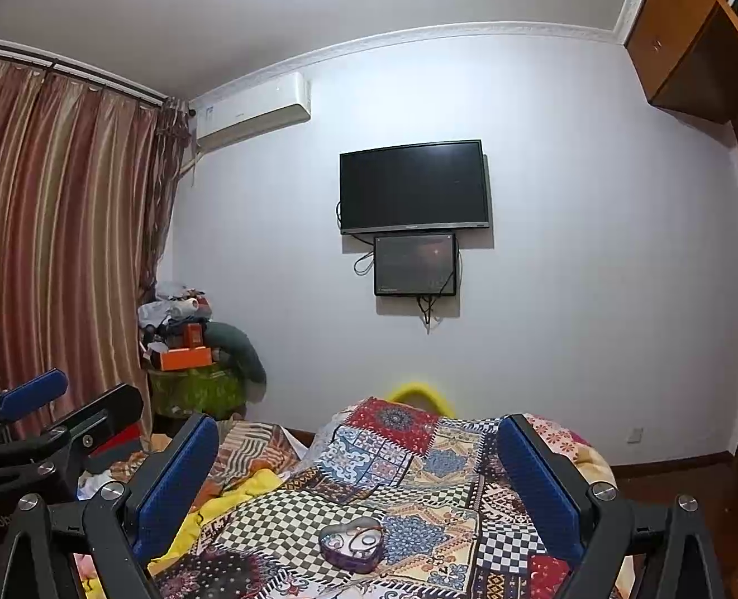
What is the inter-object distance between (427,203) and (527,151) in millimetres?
596

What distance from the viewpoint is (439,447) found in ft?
2.86

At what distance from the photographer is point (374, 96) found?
1.71m

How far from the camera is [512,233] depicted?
1516 mm

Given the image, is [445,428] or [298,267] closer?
[445,428]

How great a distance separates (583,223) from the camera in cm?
139.9

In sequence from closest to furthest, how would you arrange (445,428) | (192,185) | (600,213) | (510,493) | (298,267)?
(510,493) < (445,428) < (600,213) < (298,267) < (192,185)

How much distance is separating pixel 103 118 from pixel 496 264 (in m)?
2.51

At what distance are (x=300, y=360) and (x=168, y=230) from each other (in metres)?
1.39

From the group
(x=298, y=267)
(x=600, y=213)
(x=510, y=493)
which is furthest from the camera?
(x=298, y=267)

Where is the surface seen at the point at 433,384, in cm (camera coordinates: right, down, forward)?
(32.4, 42.0, 165.7)

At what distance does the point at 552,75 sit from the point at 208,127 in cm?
213.9

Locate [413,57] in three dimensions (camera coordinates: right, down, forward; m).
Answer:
(0.268, -1.404, 1.631)

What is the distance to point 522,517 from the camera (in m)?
0.50

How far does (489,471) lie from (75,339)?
79.08 inches

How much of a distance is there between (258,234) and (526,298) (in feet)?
4.95

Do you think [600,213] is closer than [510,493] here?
No

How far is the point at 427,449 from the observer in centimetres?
86.2

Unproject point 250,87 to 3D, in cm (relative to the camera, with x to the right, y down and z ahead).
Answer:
(-77.9, -145.1, 192.2)

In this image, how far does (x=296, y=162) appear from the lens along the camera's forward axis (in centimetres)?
186.5

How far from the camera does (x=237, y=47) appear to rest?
1.64 m

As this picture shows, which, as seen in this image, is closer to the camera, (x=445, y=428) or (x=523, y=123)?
(x=445, y=428)

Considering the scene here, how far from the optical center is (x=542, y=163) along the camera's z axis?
145.2cm
